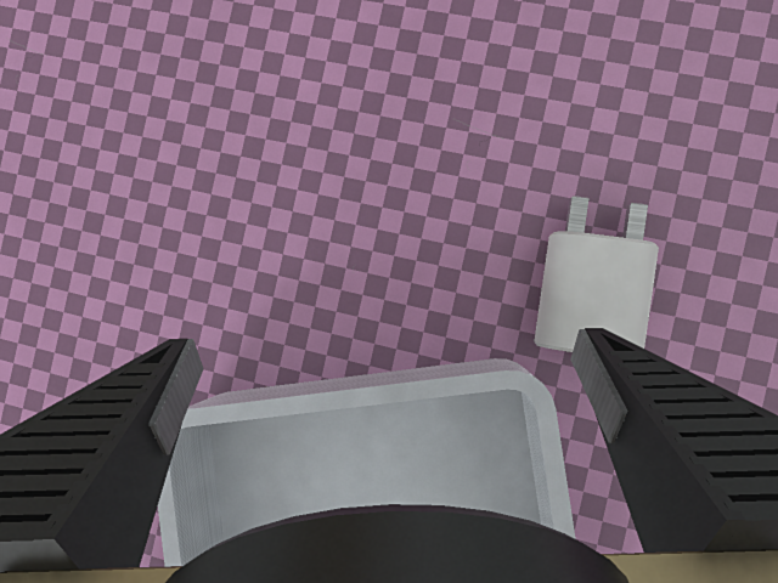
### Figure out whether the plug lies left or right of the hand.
Right.

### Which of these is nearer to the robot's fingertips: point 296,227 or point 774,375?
Point 296,227.

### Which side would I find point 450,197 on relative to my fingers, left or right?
Right.

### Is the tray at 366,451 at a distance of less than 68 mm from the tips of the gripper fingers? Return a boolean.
False

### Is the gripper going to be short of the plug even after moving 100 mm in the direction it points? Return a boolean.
False

